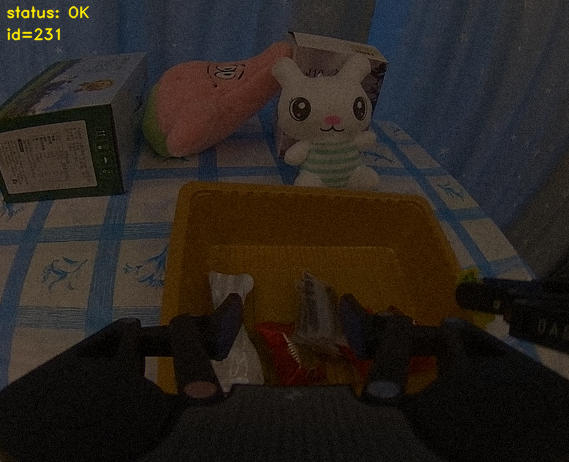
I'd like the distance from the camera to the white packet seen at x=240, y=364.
Somewhere near 22.0 centimeters.

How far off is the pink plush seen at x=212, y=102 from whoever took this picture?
Roughly 39.3 centimeters.

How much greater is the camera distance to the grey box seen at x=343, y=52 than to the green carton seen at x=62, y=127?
Estimated 8.6 centimeters.

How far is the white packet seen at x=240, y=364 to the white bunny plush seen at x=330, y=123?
Estimated: 28.5 centimeters.

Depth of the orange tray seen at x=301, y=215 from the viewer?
The camera is 33.0 centimeters from the orange tray seen at x=301, y=215.

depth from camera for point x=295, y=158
Depth: 39.3 centimeters.

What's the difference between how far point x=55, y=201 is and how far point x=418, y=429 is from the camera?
Looks like 29.4 centimeters.

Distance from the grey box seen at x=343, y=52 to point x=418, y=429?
Approximately 43.2 centimeters.

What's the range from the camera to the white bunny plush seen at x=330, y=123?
Estimated at 36.1 centimeters.

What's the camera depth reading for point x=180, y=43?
55.7 centimeters or so.

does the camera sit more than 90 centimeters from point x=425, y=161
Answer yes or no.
No

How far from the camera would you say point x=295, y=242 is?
Depth: 35.0 centimeters.

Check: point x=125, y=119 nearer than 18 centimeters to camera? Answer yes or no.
No

